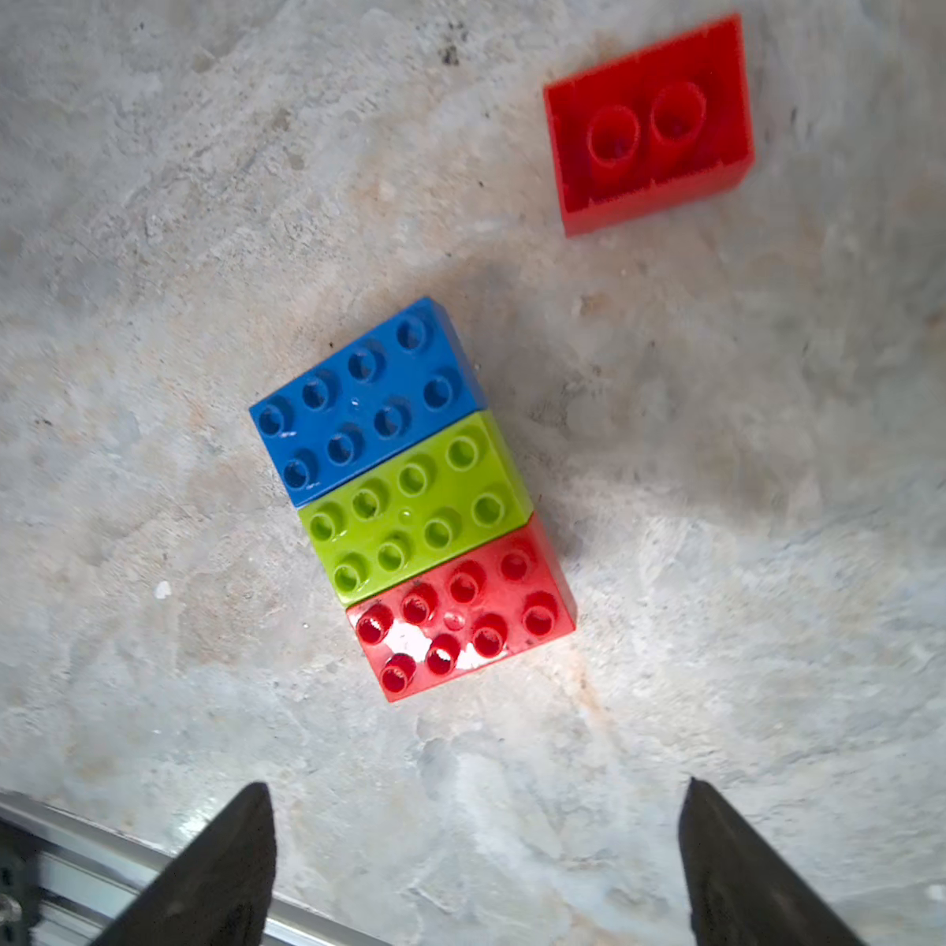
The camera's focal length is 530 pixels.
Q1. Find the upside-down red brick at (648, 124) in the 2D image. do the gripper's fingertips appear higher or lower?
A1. lower

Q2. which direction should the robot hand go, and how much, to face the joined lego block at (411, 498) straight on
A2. 1.8cm left, 1.9cm up

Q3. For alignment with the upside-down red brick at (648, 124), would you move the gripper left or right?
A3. right

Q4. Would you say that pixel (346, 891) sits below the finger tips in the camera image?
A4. yes

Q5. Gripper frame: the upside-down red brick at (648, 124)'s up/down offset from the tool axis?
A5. 10.8cm up

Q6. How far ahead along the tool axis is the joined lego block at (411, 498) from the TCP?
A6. approx. 7.6cm

